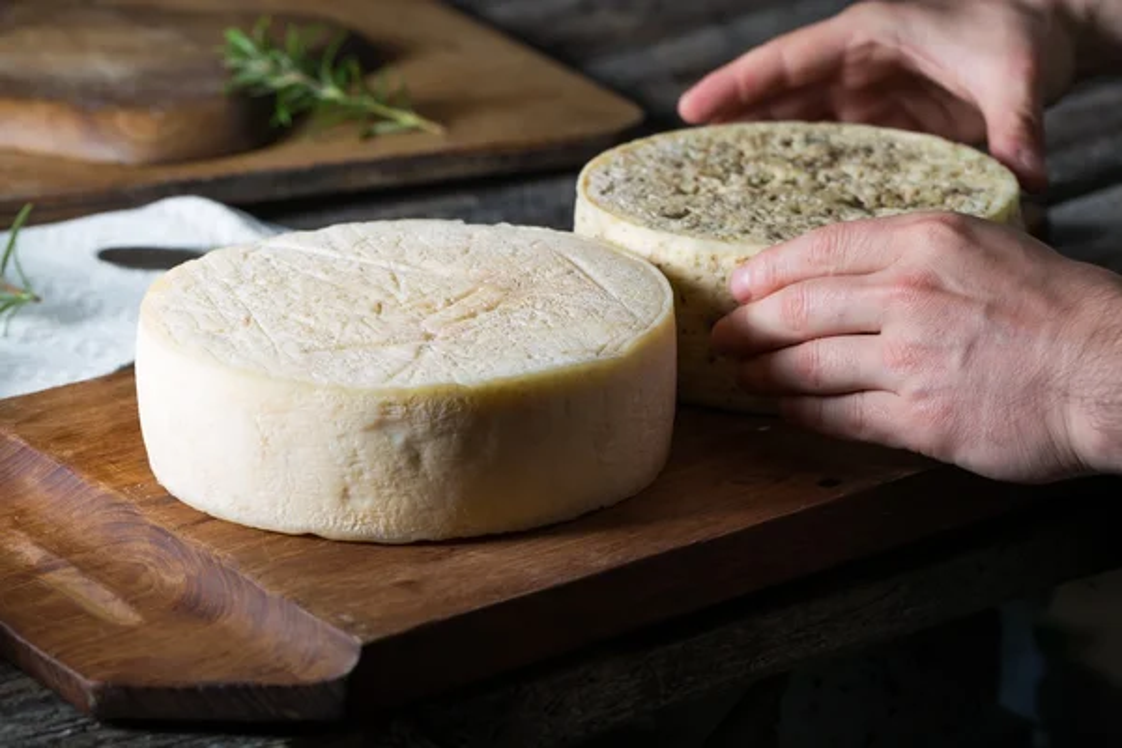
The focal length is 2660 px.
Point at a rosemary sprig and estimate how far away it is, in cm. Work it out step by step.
Position in the image: (316, 81)
Edges: (227, 47), (442, 129)
Size in the image = √((442 − 227)² + (129 − 47)²) = 230 px
Physical size ≈ 9.5 cm
Distance from the camera = focal length × physical size ÷ size in the image = 2660 × 9.5 ÷ 230 = 109.9 cm
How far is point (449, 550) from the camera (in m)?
0.746
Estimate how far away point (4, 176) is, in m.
1.031
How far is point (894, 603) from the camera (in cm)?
80.4
